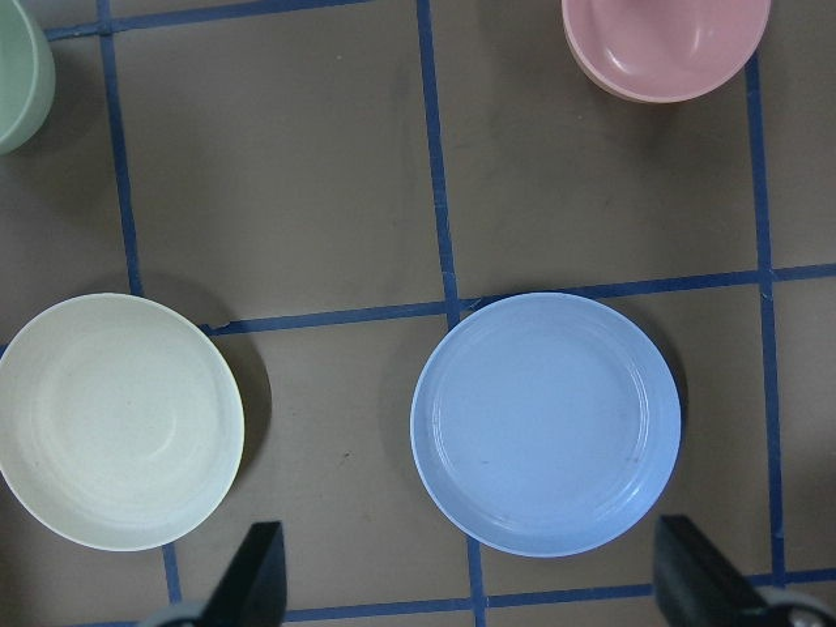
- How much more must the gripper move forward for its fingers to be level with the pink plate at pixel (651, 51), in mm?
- 310 mm
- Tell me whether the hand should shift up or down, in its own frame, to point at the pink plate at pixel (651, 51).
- up
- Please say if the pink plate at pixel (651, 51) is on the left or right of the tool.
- right
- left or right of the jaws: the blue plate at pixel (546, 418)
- right
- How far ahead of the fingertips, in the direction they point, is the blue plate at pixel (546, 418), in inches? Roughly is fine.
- 12 in
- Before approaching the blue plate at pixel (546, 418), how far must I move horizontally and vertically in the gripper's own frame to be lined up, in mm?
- right: 84 mm; down: 57 mm
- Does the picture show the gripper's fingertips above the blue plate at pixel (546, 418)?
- no
